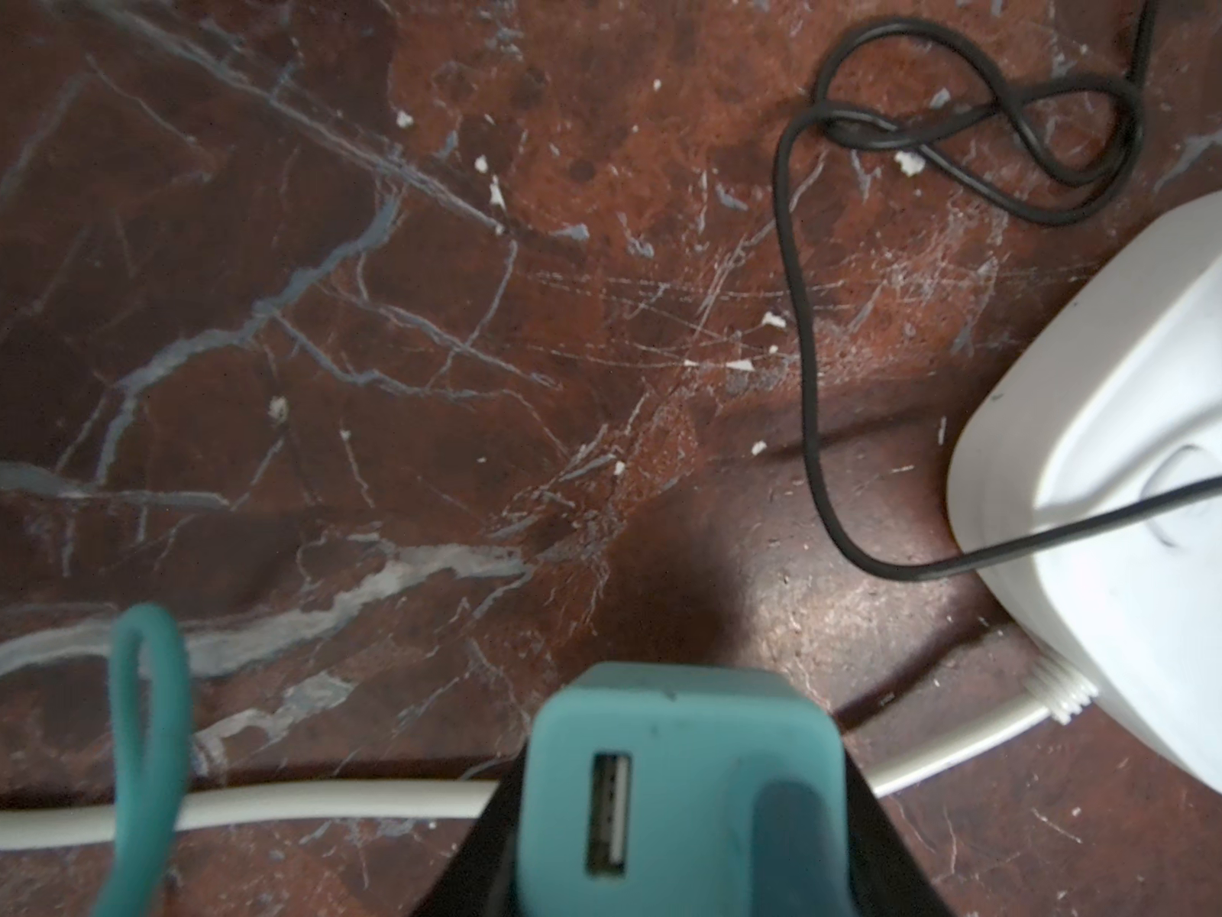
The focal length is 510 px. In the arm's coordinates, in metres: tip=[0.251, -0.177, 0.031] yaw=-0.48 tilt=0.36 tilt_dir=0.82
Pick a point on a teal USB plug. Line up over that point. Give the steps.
Teal USB plug: at (673, 785)
Where the gripper would land: (671, 677)
Error right in the picture ≈ -0.004 m
Error up in the picture ≈ 0.017 m (measured in the arm's xy plane; from this camera angle, the point appears below the landing spot)
Picture right, in the arm's axes = (cos(yaw), sin(yaw)) = (cos(-0.48), sin(-0.48)) = (0.887, -0.462)
Picture up, in the arm's axes = (-sin(yaw), cos(yaw)) = (0.462, 0.887)
Move = error right * picture right + error up * picture up = -0.004 * (0.887, -0.462) + 0.017 * (0.462, 0.887) = (0.004, 0.017) m
New position = tip + move = (0.251, -0.177) + (0.004, 0.017) = (0.255, -0.160) m
Distance to move = sqrt(0.004^2 + 0.017^2) = 0.017 m
Lined up to begin with (within 0.02 m)? 0.017 < 0.02, so yes
